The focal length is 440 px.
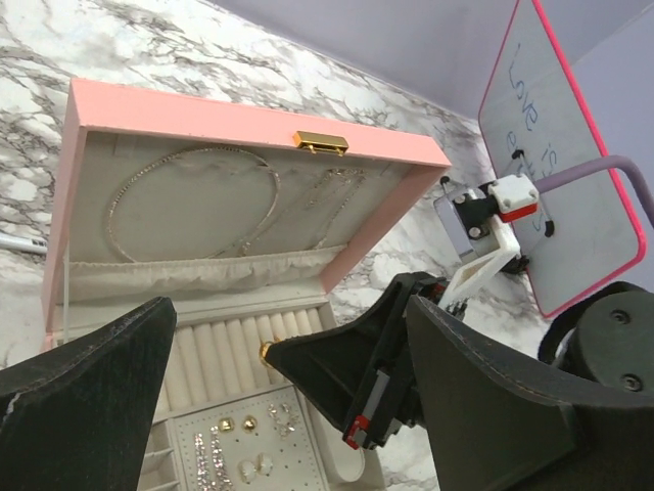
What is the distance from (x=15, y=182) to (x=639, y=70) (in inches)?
36.37

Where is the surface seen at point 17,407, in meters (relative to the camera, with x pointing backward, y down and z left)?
(-0.066, 0.025, 0.048)

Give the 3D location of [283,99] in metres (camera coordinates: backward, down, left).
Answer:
(-0.616, -0.203, 0.061)

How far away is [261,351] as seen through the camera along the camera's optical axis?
35.7 cm

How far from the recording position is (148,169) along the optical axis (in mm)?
214

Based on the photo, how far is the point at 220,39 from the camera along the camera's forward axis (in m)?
0.594

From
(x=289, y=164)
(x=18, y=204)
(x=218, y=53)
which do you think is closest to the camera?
(x=289, y=164)

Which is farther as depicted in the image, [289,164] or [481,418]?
[289,164]

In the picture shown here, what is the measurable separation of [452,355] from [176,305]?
0.843ft

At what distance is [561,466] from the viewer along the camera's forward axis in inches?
2.42

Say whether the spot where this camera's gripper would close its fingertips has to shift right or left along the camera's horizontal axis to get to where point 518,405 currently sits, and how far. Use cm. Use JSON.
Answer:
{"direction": "right", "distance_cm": 4.4}

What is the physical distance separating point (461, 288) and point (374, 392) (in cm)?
7.2

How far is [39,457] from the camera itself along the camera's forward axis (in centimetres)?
7.2

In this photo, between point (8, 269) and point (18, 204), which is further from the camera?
point (18, 204)

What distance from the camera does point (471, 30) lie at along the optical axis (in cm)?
74.7

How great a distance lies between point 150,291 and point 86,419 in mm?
218

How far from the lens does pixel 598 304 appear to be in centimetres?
16.9

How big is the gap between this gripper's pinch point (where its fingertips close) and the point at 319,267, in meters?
0.234

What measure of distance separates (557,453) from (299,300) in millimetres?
331

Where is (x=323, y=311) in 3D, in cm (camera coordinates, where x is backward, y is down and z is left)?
(-40.6, 6.0, 0.4)

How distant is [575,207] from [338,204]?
419mm

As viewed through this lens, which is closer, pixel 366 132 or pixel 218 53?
pixel 366 132

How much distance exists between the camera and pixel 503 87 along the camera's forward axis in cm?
74.9

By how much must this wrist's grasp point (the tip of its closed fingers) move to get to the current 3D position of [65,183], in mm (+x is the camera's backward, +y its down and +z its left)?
(-35, -47, 98)

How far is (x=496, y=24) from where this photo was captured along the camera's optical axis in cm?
74.5

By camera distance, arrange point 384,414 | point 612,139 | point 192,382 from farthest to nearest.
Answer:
point 612,139, point 192,382, point 384,414

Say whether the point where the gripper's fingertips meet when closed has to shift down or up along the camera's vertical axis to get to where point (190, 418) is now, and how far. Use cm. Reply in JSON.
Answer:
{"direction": "down", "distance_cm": 9.8}
